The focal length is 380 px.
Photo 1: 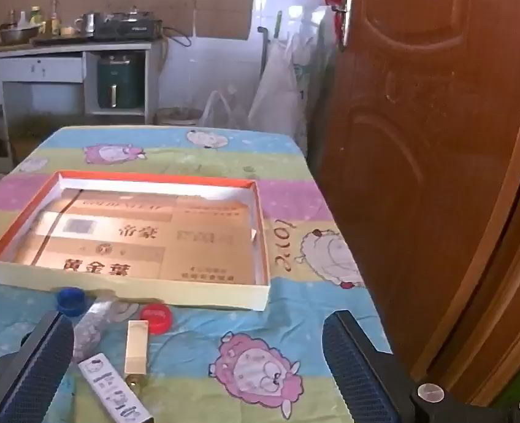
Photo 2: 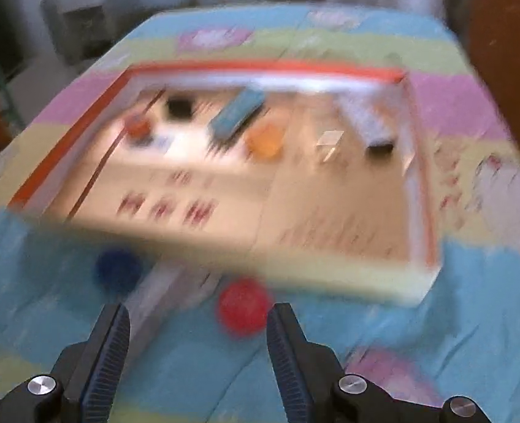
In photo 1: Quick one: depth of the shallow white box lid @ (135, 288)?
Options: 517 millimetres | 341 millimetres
341 millimetres
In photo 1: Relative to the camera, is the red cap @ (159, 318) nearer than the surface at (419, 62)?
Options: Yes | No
Yes
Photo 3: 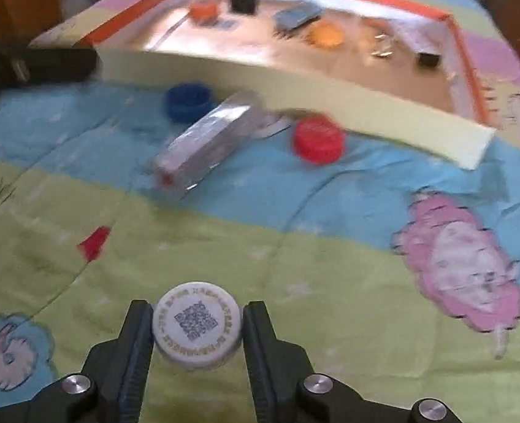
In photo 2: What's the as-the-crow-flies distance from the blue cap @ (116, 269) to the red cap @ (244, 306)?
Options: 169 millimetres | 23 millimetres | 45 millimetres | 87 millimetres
87 millimetres
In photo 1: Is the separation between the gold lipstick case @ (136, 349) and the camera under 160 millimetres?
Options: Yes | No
No
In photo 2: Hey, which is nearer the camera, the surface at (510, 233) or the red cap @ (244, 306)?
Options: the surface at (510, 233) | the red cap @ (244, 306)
the red cap @ (244, 306)
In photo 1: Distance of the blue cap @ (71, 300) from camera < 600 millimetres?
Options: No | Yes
Yes
